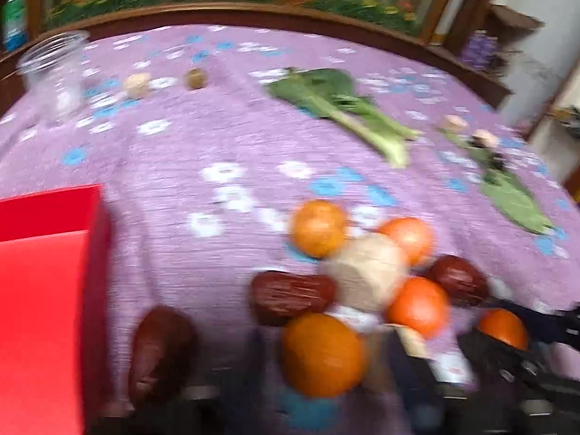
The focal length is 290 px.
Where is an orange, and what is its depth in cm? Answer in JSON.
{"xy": [322, 359], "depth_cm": 10.4}
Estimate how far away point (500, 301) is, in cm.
17.1
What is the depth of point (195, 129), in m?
0.21
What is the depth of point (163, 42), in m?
0.32
